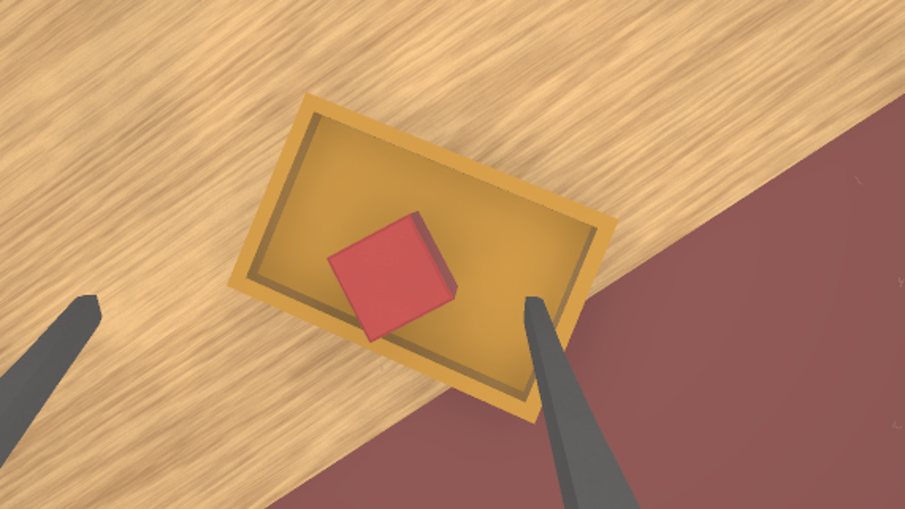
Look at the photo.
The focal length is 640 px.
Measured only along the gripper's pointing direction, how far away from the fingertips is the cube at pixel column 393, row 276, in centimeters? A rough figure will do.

Approximately 10 centimeters

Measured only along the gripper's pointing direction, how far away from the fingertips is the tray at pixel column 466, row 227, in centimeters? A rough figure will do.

Approximately 14 centimeters

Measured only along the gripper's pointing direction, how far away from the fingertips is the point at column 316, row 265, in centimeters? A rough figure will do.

Approximately 14 centimeters

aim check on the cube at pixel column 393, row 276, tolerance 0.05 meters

No

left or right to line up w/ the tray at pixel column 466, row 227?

Right

